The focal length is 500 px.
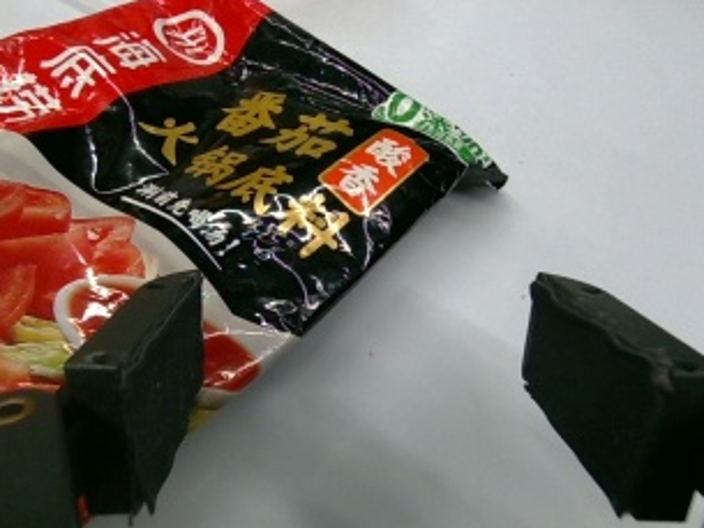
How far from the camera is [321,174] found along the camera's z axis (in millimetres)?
140

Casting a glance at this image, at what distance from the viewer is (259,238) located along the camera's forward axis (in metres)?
0.127

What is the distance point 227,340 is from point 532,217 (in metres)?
0.128

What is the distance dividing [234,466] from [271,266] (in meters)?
0.050

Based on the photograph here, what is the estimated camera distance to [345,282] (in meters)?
0.128

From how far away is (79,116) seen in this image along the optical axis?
0.477ft

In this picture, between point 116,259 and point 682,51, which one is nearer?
point 116,259

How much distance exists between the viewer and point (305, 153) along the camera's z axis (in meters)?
0.146

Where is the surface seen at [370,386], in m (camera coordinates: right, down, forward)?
(0.005, 0.034, 0.140)

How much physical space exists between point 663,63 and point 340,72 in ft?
0.672

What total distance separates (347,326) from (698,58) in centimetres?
27.1

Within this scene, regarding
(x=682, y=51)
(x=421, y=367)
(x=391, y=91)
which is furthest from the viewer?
(x=682, y=51)

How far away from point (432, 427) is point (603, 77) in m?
0.215

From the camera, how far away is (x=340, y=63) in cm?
17.6

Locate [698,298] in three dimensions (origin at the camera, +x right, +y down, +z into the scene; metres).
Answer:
(0.119, 0.012, 0.181)

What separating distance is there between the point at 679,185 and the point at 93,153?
22.6 centimetres

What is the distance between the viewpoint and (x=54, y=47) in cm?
15.4

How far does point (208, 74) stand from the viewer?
6.91 inches

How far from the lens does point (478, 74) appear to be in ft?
0.803

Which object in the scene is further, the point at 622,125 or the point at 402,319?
the point at 622,125

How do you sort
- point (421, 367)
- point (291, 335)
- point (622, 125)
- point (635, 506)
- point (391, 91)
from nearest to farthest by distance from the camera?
point (635, 506) → point (291, 335) → point (421, 367) → point (391, 91) → point (622, 125)

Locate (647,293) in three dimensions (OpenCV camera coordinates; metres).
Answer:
(0.101, 0.010, 0.179)
